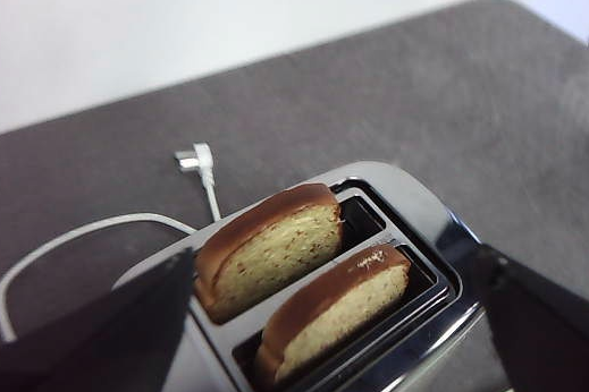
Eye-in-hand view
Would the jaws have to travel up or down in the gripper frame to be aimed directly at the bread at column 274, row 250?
Down.

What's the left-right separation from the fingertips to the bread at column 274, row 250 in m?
Left by 0.040 metres.

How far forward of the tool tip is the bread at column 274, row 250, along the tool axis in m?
Approx. 0.173 metres.

